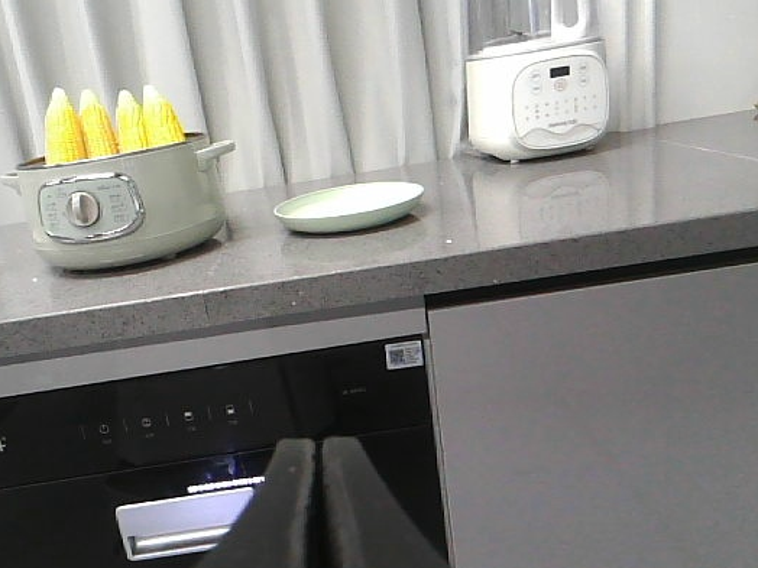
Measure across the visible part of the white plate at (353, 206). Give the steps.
Real span: about 17.7 cm
Edge pixels: (279, 219), (419, 196)
Apparent span = sqrt((419 - 279)^2 + (219 - 196)^2) = 142 px
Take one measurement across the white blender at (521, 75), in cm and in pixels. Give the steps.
Real span: about 21.7 cm
Edge pixels: (466, 75), (606, 75)
Apparent span = 606 - 466 = 140 px
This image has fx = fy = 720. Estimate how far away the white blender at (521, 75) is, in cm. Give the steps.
Depth = focal length * real span / apparent span = 720 * 21.7 / 140 = 111.6 cm
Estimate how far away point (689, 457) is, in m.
0.83
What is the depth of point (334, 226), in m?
0.87
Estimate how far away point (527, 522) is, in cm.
85.7
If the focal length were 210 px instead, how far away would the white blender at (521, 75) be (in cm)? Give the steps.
Depth = focal length * real span / apparent span = 210 * 21.7 / 140 = 32.5 cm
